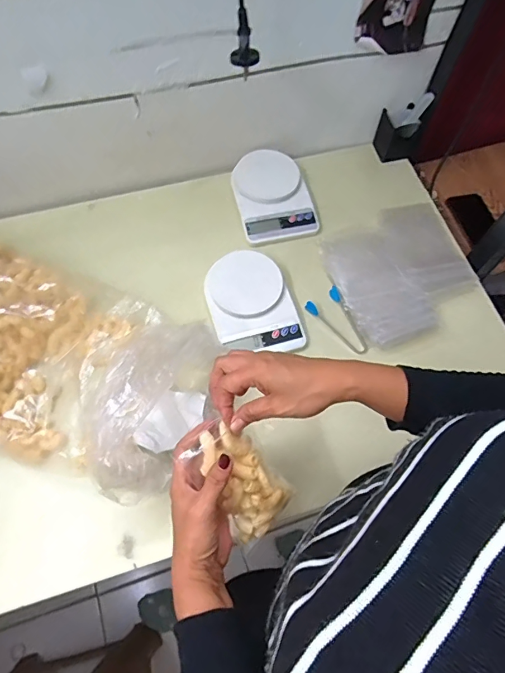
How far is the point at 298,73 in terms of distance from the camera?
70.0 cm

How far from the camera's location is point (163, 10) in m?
0.553

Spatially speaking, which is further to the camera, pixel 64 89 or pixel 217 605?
pixel 64 89

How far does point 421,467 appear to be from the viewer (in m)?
0.270

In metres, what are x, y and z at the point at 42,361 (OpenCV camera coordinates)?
(-0.307, 0.037, 0.651)

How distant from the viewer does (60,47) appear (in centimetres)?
57.1

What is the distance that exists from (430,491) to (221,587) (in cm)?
25.6

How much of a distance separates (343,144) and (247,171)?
0.699 feet

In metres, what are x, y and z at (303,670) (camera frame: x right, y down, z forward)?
(0.024, 0.159, 0.211)

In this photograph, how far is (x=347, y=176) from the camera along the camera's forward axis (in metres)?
0.821

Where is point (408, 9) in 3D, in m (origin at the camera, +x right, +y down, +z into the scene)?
(0.217, -0.457, 0.622)

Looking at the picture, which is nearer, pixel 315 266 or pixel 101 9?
pixel 101 9

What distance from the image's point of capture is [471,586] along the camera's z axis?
0.201 m

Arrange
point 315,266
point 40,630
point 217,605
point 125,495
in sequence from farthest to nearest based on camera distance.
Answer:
point 40,630 → point 315,266 → point 125,495 → point 217,605

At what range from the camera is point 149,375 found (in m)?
0.481

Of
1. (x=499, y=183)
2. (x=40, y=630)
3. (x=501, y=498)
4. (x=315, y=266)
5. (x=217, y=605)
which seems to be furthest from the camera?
(x=40, y=630)

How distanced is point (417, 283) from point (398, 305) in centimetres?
5.2

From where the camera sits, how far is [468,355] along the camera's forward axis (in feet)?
2.188

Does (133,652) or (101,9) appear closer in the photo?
(101,9)

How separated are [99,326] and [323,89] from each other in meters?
0.526

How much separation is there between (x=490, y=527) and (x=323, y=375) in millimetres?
204

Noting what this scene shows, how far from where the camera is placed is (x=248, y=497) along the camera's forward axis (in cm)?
45.0

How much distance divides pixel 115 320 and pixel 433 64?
65.2 centimetres
